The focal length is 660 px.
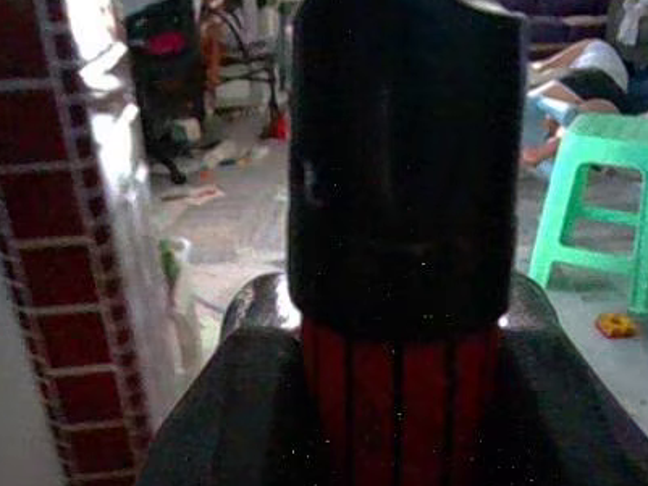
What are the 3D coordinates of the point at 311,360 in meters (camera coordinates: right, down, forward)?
(-0.001, 0.012, 0.067)

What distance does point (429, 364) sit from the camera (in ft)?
0.200

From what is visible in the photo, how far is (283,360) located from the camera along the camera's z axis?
0.068m

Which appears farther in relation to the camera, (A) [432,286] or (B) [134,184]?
(B) [134,184]

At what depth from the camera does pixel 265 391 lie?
6.4 centimetres

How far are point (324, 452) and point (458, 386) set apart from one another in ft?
0.054

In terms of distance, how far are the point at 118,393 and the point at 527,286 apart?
42.6 cm

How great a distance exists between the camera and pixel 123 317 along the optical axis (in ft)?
1.444

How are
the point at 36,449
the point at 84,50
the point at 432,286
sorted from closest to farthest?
the point at 432,286
the point at 84,50
the point at 36,449

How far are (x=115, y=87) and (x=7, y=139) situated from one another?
0.373 ft

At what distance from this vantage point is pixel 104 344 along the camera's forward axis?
0.438 metres

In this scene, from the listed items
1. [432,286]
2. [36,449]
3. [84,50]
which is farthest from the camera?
[36,449]

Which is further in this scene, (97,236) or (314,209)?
(97,236)

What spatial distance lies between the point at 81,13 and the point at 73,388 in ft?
0.799

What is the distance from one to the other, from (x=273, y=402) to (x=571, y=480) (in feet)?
0.090

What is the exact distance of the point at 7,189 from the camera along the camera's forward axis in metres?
0.386

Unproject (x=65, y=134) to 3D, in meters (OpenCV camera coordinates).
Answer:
(-0.146, -0.061, 0.375)

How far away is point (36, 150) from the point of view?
0.377 meters

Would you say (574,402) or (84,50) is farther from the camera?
(84,50)

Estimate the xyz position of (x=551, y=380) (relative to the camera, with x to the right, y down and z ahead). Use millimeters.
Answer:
(22, 14, 65)

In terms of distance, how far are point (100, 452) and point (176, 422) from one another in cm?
46.2

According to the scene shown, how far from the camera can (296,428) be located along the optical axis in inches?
2.47

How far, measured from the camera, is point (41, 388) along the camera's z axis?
453 millimetres
